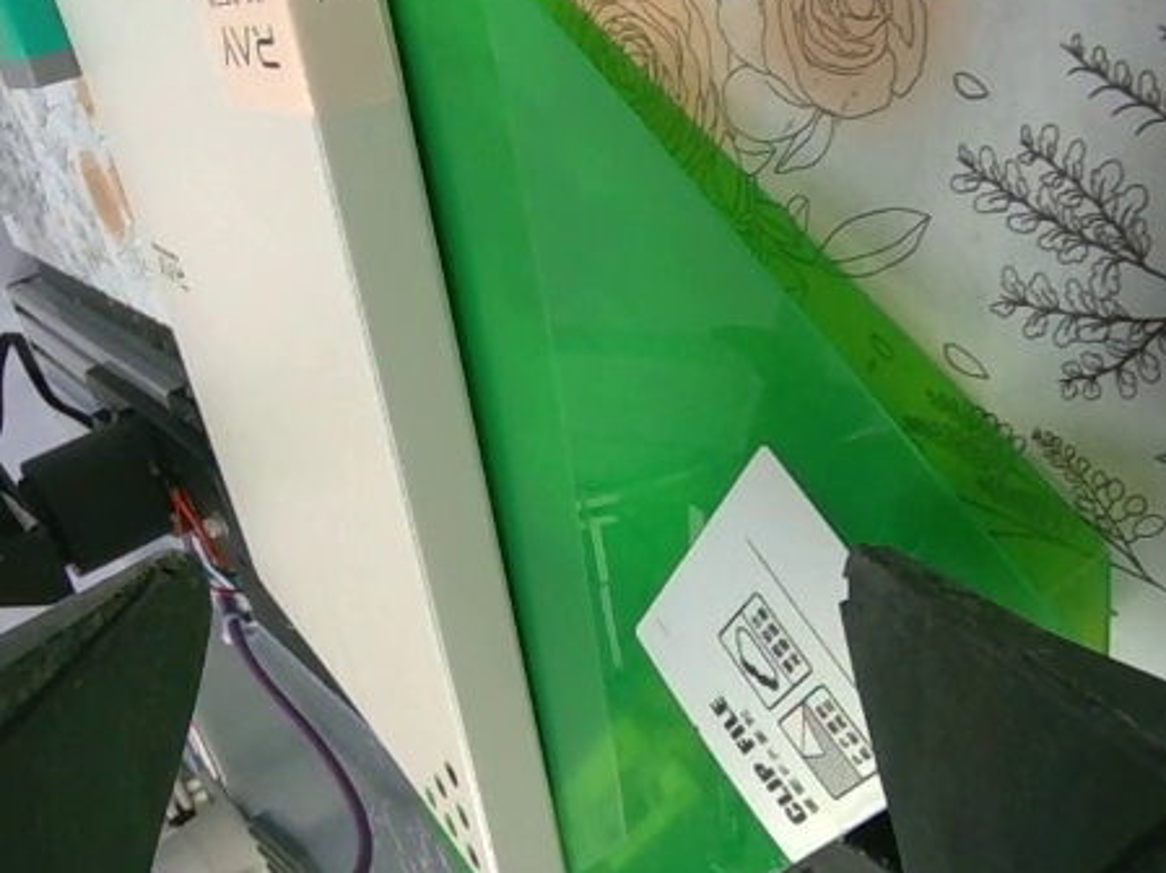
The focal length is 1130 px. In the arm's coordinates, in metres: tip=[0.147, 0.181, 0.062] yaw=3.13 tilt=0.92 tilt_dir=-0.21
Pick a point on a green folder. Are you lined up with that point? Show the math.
Green folder: pixel (676, 341)
Spot straight below the gripper: (770, 425)
Gap right in the picture ≈ -0.024 m
Gap up in the picture ≈ 0.002 m
Picture right, in the arm's axes = (cos(yaw), sin(yaw)) = (cos(3.13), sin(3.13)) = (-1.000, 0.012)
Picture up, in the arm's axes = (-sin(yaw), cos(yaw)) = (-0.012, -1.000)
Move = gap right × picture right + gap up × picture up = -0.024 × (-1.000, 0.012) + 0.002 × (-0.012, -1.000) = (0.024, -0.002) m
New position = tip + move = (0.147, 0.181) + (0.024, -0.002) = (0.171, 0.179) m
Distance to move = √(0.024² + (-0.002)²) = 0.024 m
Lined up (within 0.02 m)? 0.024 ≥ 0.02, so no
